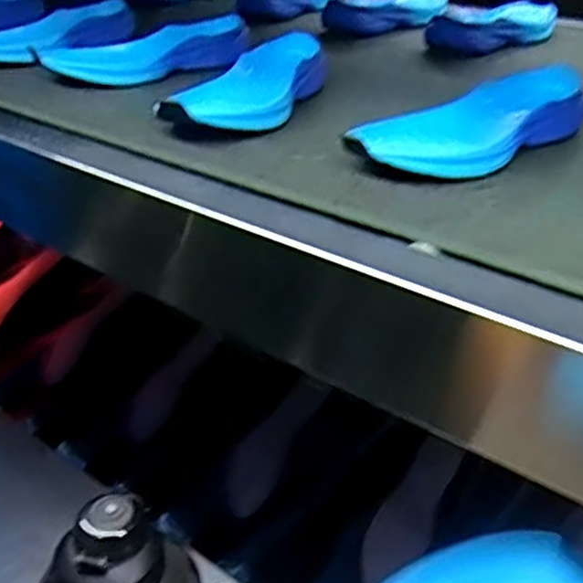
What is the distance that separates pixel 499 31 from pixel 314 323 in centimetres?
47.5

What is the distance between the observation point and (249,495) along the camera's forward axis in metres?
0.821

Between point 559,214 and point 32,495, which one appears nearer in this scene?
point 559,214

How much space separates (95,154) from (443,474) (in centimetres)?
50.4

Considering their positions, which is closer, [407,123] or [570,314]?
[570,314]

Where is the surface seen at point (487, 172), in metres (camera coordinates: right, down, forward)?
(0.147, -0.089, 0.521)

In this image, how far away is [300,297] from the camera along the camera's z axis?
0.623 meters

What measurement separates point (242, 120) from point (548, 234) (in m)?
0.275

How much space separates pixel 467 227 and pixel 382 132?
126 millimetres

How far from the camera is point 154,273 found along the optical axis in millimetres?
1202

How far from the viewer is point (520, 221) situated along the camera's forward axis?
1.535 ft

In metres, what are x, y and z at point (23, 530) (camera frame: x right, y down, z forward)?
(-0.283, 0.252, 0.753)

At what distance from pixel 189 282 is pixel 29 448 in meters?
0.444

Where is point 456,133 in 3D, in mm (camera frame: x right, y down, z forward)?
(133, -128, 562)

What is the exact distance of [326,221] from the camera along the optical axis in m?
0.465

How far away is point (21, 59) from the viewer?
0.749 metres

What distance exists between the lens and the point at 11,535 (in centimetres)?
74.8

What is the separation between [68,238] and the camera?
3.666 feet

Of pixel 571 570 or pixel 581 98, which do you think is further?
pixel 581 98

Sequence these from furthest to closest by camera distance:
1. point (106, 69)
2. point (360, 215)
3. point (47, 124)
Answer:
point (106, 69) → point (47, 124) → point (360, 215)

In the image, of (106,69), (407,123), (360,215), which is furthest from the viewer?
(106,69)

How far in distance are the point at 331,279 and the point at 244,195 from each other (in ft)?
0.489

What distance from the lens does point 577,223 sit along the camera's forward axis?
0.467 meters
